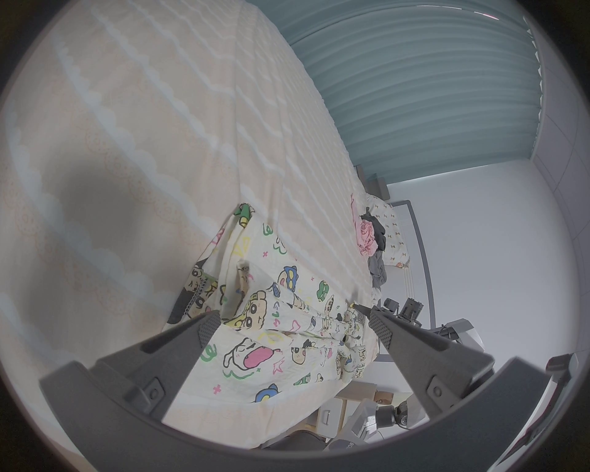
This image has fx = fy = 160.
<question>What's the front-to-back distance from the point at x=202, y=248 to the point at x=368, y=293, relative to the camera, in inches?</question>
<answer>25.9 inches.</answer>
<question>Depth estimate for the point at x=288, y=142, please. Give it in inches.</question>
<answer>12.4 inches.</answer>
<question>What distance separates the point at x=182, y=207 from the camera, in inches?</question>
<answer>4.8 inches.</answer>
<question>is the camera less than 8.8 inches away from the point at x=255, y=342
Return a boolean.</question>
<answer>True</answer>
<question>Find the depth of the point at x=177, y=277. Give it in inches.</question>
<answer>4.3 inches.</answer>
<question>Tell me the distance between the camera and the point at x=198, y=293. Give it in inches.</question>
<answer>4.6 inches.</answer>
